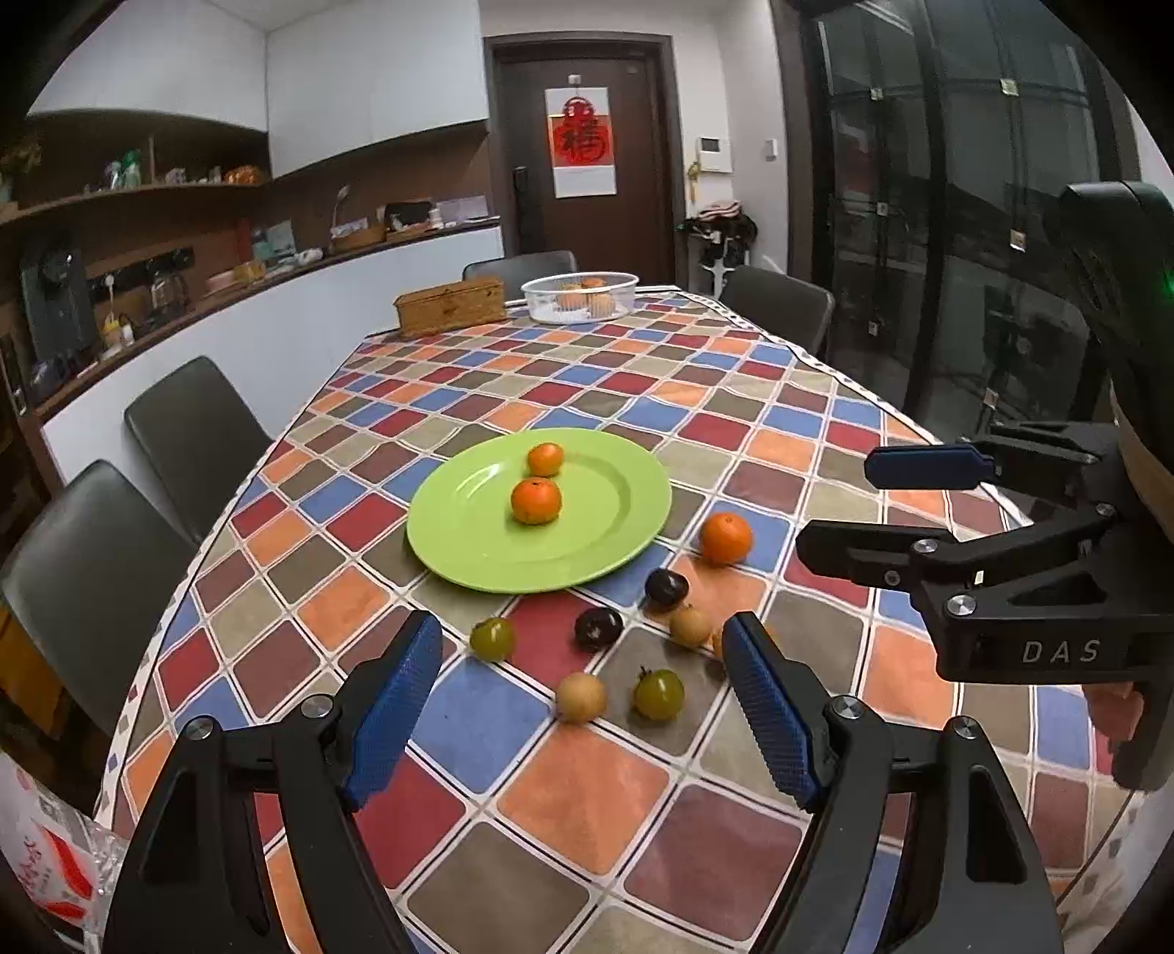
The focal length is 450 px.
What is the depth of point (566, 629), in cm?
28.3
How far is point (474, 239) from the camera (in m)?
1.718
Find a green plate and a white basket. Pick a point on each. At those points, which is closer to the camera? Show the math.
Green plate: at (470, 544), depth ~ 34.8 cm
White basket: at (580, 298), depth ~ 83.4 cm
Comparison: 34.8 < 83.4
Closer: green plate
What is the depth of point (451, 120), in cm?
134.9
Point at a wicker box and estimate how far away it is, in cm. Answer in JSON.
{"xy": [450, 303], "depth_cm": 92.8}
